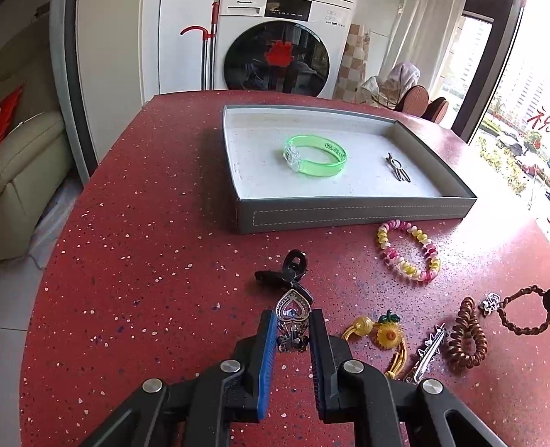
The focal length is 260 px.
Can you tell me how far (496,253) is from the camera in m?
0.23

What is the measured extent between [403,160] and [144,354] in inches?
15.22

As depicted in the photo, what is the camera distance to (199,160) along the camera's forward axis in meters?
0.28

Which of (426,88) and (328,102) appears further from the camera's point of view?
(426,88)

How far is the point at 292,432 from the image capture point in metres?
0.11

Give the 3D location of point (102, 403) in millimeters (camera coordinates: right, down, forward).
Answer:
(-112, 107, 103)

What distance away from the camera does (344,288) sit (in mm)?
182

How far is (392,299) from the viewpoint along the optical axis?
0.583 ft

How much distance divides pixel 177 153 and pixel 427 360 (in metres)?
0.33

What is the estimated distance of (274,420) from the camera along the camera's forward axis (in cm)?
11.3

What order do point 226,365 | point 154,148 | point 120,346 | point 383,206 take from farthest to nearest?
1. point 154,148
2. point 383,206
3. point 120,346
4. point 226,365

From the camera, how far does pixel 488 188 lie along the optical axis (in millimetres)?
360

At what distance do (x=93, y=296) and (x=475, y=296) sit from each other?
33.7 centimetres

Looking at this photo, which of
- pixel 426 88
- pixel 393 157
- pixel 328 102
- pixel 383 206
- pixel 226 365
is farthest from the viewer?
pixel 426 88

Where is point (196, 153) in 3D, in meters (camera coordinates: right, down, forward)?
(-0.096, -0.086, 0.294)

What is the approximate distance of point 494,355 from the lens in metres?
0.14

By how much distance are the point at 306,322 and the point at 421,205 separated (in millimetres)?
185

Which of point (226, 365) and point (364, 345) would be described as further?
point (364, 345)

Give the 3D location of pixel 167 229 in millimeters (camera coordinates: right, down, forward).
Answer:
(-93, 4, 206)

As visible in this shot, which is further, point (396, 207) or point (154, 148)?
point (154, 148)

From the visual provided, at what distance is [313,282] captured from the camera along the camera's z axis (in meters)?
0.18

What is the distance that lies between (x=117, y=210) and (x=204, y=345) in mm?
162

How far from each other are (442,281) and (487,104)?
113.7 centimetres
